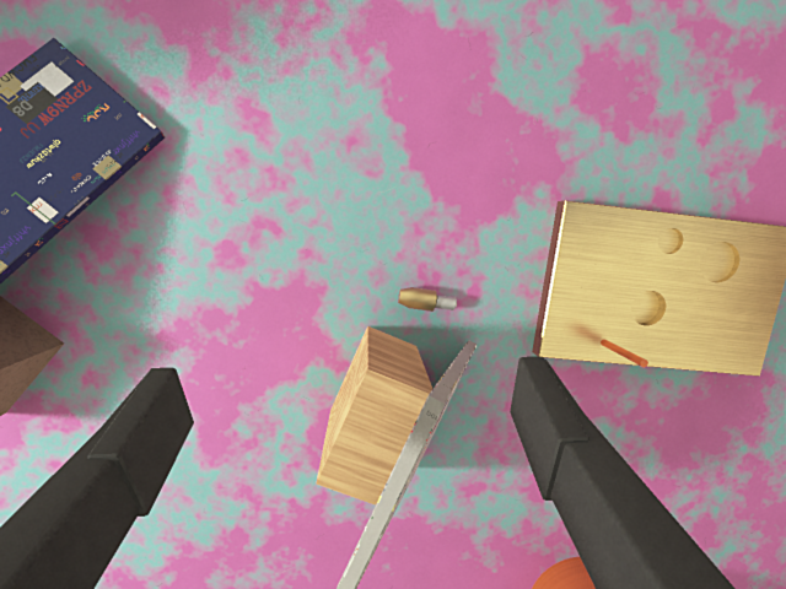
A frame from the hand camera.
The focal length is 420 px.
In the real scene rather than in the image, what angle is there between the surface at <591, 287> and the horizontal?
0°

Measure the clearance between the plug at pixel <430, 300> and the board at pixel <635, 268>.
6 centimeters

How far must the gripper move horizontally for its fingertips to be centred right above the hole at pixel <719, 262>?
23 centimeters

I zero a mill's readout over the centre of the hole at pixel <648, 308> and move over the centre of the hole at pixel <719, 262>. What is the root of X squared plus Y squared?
5 centimeters

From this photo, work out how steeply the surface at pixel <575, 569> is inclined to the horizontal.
86°

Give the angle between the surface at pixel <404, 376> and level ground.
90°

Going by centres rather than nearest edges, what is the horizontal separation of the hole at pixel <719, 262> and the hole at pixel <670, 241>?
4 centimeters

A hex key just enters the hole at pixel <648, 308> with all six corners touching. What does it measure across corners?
2 centimeters

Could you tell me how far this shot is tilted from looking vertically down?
11°

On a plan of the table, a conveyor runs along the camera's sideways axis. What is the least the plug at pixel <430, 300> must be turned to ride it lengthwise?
9°

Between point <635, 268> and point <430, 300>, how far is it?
13 centimeters

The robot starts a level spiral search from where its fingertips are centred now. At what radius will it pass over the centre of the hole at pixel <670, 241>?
20 centimeters

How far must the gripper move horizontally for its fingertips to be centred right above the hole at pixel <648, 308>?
18 centimeters

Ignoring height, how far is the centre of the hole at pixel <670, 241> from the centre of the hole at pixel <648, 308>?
4 centimeters

